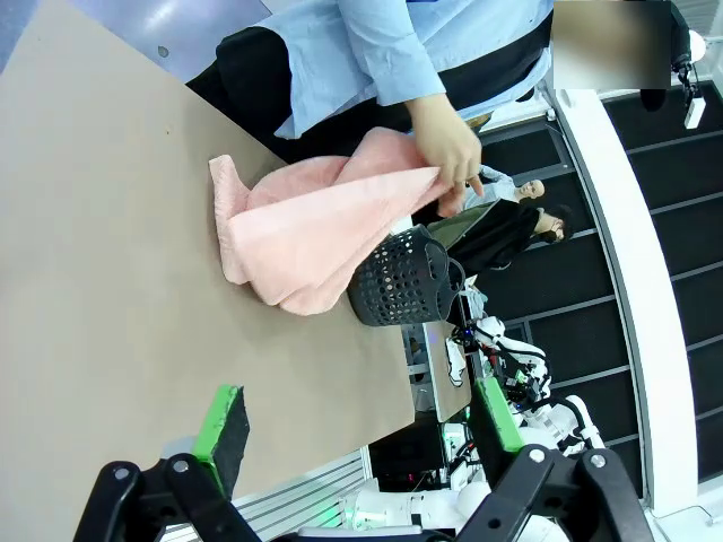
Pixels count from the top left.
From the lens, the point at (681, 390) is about 349 cm away.
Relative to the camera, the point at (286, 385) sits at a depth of 64 cm.
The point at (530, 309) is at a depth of 485 cm.
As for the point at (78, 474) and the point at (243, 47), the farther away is the point at (243, 47).
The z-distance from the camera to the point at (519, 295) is 495 cm.
